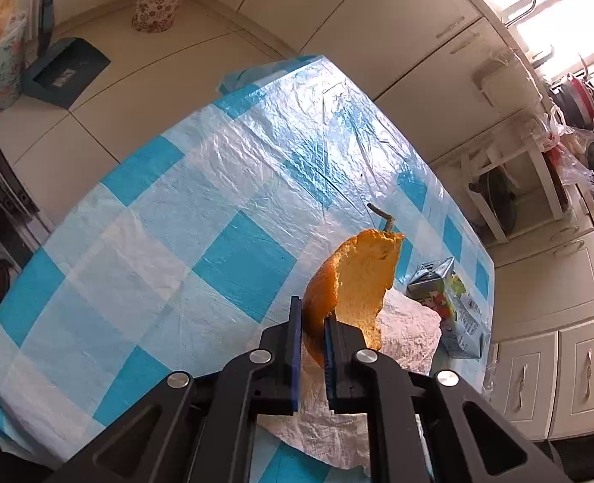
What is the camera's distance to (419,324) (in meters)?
0.20

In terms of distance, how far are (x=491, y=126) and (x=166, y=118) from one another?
112.2cm

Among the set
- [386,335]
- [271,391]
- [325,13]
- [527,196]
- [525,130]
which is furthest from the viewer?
[527,196]

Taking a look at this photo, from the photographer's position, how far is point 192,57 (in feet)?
2.39

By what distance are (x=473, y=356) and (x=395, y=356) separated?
5.33 inches

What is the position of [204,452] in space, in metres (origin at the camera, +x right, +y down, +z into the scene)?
(-0.021, 0.046, 0.041)

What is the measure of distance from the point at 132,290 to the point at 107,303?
0.057 ft

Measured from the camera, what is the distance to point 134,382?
0.11 meters

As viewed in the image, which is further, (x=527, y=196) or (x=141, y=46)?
(x=527, y=196)

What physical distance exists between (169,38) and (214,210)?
39.44 inches

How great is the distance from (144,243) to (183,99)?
2.392 feet

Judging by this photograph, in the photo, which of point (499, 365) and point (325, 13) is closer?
point (499, 365)

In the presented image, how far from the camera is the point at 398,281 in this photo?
0.821 feet

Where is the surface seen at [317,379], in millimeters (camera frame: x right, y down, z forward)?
(14, 95, 165)

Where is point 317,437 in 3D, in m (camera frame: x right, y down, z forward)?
(0.012, 0.137, 0.149)

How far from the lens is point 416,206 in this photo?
30.9 centimetres

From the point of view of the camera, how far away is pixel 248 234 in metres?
0.18

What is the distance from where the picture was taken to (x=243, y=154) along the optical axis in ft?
0.64

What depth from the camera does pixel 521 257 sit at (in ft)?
2.43

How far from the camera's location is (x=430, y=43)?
64.4cm

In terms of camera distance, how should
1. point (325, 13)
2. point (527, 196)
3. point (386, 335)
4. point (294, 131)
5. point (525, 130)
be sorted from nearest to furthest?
point (386, 335), point (294, 131), point (525, 130), point (325, 13), point (527, 196)

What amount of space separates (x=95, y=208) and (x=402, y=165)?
337 millimetres
